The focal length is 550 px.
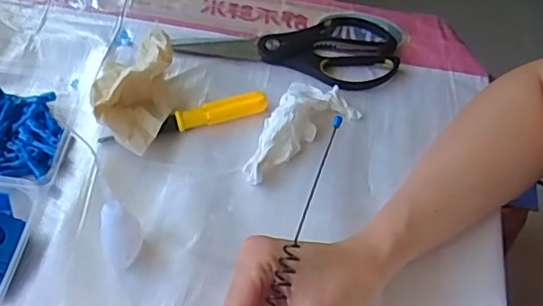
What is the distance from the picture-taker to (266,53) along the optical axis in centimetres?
52.8

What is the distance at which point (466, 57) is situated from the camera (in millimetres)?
559

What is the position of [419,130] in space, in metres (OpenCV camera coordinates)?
(0.134, -0.021, 0.499)

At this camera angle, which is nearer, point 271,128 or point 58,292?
point 58,292

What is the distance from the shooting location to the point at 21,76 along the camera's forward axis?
489 mm

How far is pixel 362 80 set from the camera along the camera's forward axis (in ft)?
1.72

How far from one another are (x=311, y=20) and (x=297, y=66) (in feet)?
0.25

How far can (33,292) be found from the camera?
39.5 centimetres

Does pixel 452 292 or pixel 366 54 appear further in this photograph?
pixel 366 54

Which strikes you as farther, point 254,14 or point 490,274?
point 254,14

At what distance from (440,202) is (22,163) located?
0.33 meters

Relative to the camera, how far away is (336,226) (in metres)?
0.44

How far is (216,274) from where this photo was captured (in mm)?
407

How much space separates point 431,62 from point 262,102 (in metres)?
0.19

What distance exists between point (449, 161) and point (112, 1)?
0.38 meters

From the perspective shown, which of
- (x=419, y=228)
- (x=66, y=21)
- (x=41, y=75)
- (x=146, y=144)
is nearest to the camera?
(x=419, y=228)

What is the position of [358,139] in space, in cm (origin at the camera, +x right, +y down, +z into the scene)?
(7.7, -1.2, 48.9)

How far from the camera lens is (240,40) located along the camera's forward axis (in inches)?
21.40

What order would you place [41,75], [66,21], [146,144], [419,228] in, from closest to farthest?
[419,228] < [146,144] < [41,75] < [66,21]

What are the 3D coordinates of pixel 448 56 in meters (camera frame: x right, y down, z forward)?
(0.180, -0.098, 0.559)

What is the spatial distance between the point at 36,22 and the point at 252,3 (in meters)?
0.22

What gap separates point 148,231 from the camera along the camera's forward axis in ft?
1.38

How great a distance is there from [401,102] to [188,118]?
0.653ft
